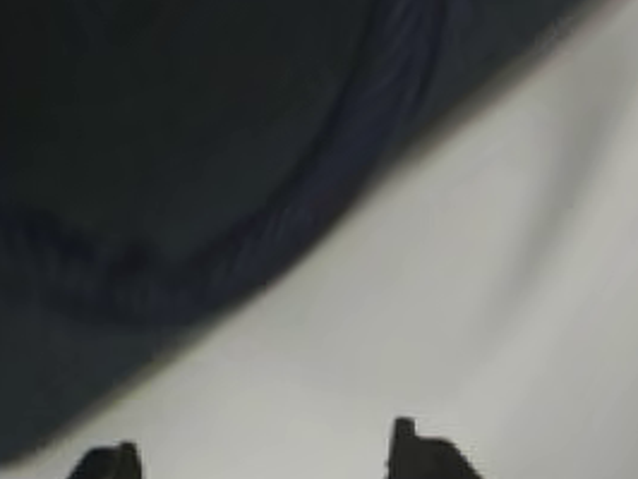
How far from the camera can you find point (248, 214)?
252 mm

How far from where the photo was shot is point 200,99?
22.3 cm

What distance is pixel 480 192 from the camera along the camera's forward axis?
0.315m

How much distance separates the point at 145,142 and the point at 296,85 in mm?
33

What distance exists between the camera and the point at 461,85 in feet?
0.994

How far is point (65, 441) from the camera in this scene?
31.0cm

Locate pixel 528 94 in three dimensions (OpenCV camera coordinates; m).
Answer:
(0.057, -0.039, 0.323)

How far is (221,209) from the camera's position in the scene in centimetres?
24.7

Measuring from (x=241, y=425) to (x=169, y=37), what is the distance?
0.127 meters

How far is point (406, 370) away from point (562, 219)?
56mm

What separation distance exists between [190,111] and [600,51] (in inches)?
5.65

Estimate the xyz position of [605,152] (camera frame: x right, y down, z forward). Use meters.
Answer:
(0.074, -0.023, 0.311)

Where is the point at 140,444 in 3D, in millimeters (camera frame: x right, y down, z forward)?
(-47, 54, 306)

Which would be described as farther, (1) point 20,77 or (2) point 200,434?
(2) point 200,434

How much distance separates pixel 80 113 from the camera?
208 millimetres

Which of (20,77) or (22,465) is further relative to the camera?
(22,465)

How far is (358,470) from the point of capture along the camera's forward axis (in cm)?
29.2

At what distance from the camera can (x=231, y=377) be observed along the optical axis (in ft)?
1.013

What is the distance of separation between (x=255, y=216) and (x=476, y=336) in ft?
0.251

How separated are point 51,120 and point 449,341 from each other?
13.3 centimetres
